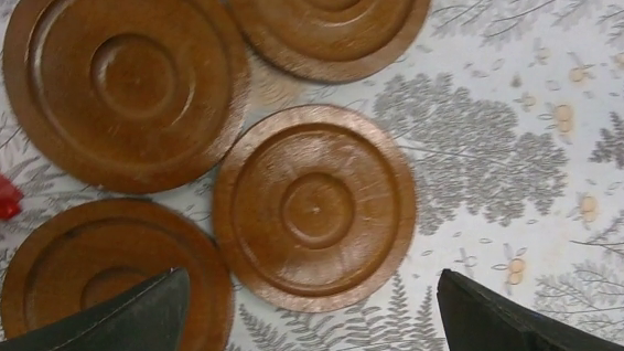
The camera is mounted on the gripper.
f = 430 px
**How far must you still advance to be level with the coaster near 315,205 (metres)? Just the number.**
0.075

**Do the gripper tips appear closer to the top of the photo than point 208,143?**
no

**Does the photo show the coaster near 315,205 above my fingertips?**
yes

